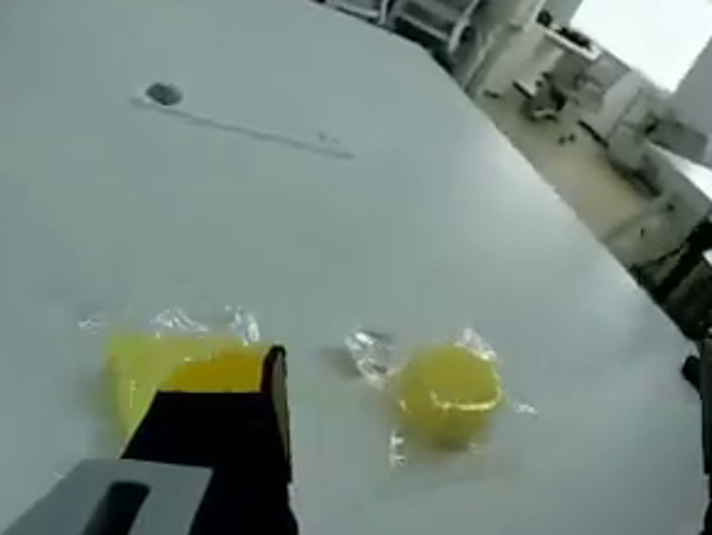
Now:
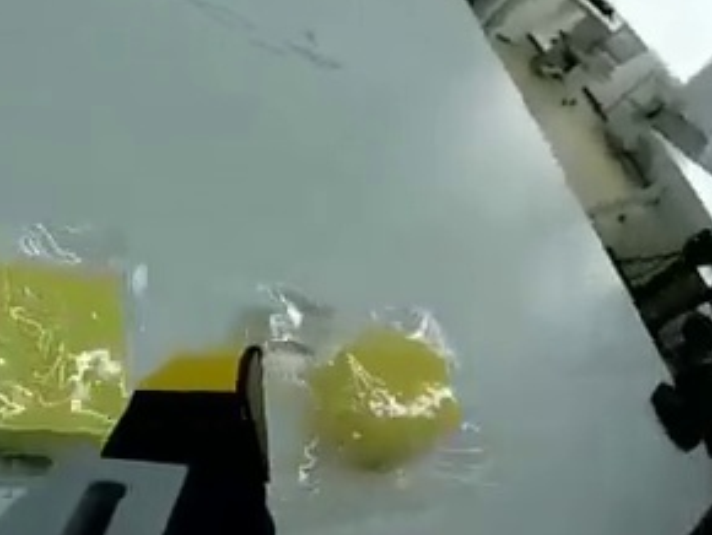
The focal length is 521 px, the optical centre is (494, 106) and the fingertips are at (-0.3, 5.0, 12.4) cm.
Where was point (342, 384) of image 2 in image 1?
[412, 389]
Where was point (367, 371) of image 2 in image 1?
[429, 377]
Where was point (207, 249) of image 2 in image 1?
[295, 306]
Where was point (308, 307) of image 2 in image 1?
[376, 335]
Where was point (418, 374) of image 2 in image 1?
[470, 374]
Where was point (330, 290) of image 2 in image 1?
[389, 324]
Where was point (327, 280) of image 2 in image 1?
[386, 317]
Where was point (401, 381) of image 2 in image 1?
[457, 381]
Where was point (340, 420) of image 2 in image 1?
[416, 416]
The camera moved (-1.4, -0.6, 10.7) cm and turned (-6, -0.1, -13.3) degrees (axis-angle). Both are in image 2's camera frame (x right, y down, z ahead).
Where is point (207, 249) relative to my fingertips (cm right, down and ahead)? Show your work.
In image 1: (295, 306)
Lens distortion: too large to triangulate
Depth ≈ 26.2 cm
Right of the camera ≈ -16.7 cm
Down from the camera ≈ 8.3 cm
From the fingertips = (right, down, depth) - fingertips = (-16.7, 8.3, 26.2) - (-0.3, 5.0, 12.4) = (-16.4, 3.3, 13.8) cm
Between the fingers? no
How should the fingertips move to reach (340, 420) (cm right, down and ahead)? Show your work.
In image 1: (416, 416)
Lens distortion: too large to triangulate
Depth ≈ 23.0 cm
Right of the camera ≈ -8.2 cm
Down from the camera ≈ 16.7 cm
From the fingertips = (right, down, depth) - fingertips = (-8.2, 16.7, 23.0) - (-0.3, 5.0, 12.4) = (-7.9, 11.7, 10.6) cm
Between the fingers? no
